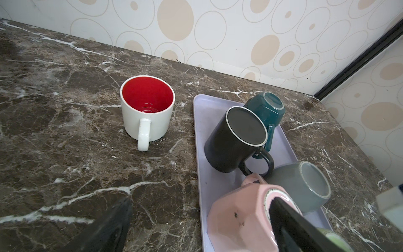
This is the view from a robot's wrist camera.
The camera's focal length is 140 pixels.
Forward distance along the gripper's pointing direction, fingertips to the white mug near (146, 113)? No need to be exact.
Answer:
~13 centimeters.
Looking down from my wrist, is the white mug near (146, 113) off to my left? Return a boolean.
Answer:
True
